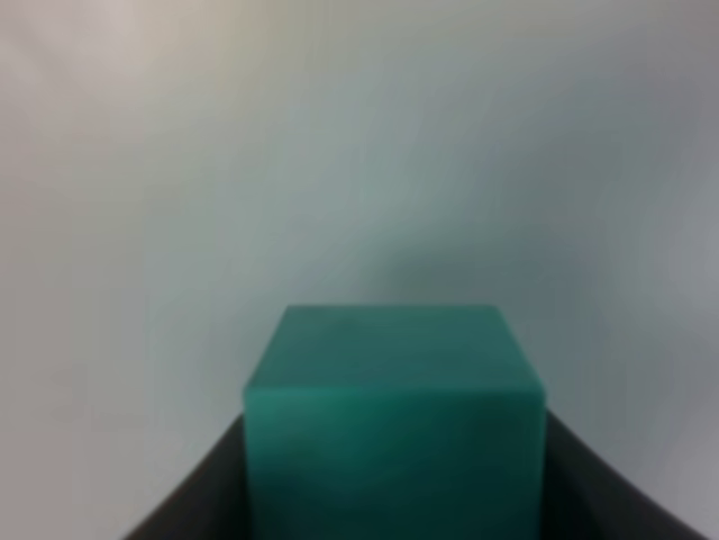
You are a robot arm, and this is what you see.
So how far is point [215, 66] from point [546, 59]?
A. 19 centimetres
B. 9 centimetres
B.
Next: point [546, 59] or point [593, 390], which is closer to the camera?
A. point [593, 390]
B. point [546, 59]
B.
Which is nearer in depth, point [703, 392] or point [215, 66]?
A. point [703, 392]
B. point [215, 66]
B.
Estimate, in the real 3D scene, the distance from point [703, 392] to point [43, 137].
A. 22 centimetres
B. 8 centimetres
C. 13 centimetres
A.
